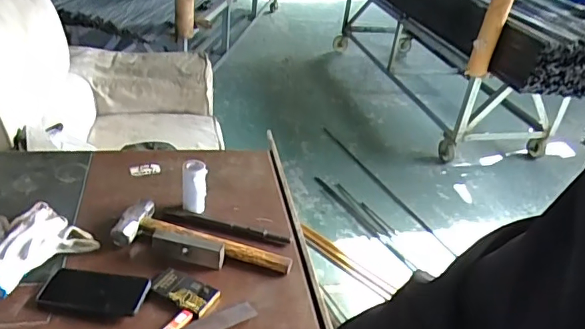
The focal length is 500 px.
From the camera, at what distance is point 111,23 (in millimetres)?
2302

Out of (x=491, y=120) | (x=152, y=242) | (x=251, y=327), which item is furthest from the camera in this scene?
(x=491, y=120)

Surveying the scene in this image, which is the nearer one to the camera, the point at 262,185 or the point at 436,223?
the point at 262,185

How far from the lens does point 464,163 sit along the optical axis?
8.640 ft

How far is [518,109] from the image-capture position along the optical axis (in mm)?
2669

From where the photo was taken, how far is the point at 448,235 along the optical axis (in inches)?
87.12

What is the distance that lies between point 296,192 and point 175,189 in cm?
135.3

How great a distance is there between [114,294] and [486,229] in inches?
76.18

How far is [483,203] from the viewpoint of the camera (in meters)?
2.345

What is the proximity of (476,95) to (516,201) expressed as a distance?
0.539m

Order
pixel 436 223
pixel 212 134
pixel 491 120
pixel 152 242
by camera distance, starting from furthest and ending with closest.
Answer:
pixel 491 120 → pixel 436 223 → pixel 212 134 → pixel 152 242

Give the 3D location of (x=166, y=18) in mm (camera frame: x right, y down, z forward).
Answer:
(-675, -784, 2701)

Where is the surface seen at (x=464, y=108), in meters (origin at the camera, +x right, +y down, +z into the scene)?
(0.840, -0.273, 2.485)

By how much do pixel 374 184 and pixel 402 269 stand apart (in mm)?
515

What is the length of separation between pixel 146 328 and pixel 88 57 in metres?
1.710

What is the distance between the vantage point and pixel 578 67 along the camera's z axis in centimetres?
213.6

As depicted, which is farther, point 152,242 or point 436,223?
point 436,223

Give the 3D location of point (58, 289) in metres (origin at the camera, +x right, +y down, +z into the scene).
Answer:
(-0.355, 0.190, 0.756)

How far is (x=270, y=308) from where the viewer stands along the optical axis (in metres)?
0.786

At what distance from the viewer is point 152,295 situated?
30.09 inches

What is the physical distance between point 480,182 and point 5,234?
222.0cm

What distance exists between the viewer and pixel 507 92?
2.539m

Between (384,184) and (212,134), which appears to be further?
(384,184)
